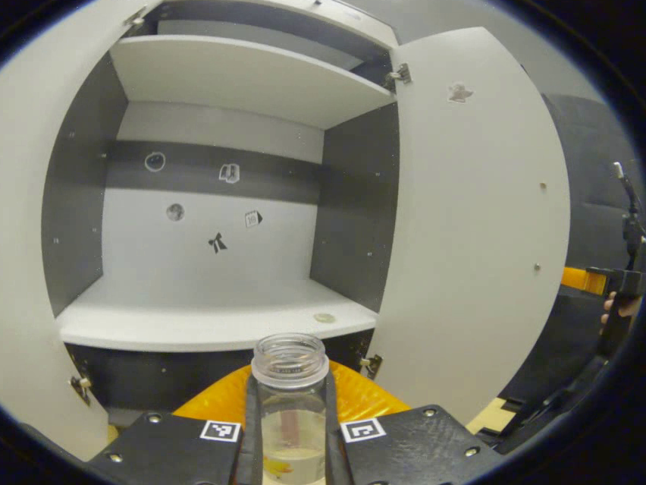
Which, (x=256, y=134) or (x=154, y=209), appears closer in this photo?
(x=154, y=209)

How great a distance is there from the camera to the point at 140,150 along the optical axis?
359 millimetres

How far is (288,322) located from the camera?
0.34m

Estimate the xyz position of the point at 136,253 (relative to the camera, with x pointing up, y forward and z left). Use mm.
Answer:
(-28, 391, 379)

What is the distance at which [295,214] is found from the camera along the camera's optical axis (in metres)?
0.57

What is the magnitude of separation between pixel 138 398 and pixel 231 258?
1.304ft

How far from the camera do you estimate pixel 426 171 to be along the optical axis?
32.9cm

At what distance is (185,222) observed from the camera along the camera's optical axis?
43.8 centimetres

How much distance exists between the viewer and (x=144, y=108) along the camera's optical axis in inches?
13.37

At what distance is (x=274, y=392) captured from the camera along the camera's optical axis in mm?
97

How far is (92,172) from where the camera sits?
0.25 meters

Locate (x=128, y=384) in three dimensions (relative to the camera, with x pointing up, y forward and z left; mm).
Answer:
(-314, 268, 349)

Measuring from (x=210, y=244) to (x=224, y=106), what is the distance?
0.36 meters

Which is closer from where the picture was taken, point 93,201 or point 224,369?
point 93,201

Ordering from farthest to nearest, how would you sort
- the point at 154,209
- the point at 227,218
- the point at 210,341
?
the point at 227,218, the point at 154,209, the point at 210,341

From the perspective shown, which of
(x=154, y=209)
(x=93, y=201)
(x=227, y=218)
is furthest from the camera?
(x=227, y=218)

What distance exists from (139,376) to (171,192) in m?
0.44

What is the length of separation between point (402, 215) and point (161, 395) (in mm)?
554

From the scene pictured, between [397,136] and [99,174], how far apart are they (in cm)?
55.1

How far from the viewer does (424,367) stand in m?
0.29

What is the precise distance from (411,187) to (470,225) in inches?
4.76

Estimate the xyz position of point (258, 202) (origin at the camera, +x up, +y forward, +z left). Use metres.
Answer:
(0.102, 0.515, 0.140)

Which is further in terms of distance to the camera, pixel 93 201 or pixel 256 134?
pixel 256 134
